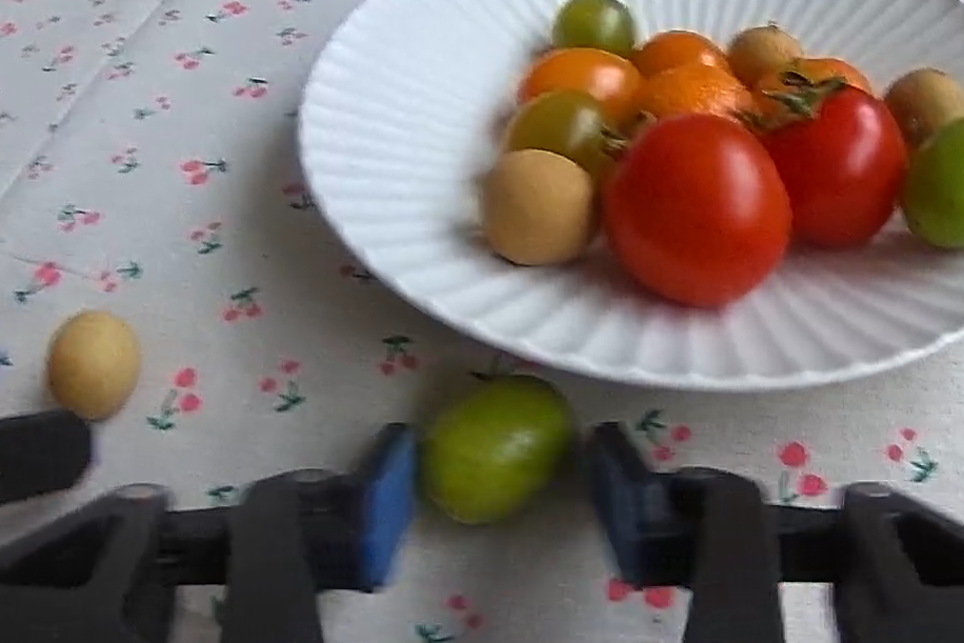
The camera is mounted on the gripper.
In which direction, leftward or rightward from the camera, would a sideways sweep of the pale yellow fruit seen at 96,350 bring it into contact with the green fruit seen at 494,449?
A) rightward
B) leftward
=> A) rightward
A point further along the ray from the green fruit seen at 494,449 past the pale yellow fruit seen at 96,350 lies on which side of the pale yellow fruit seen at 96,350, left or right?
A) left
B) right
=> A) left
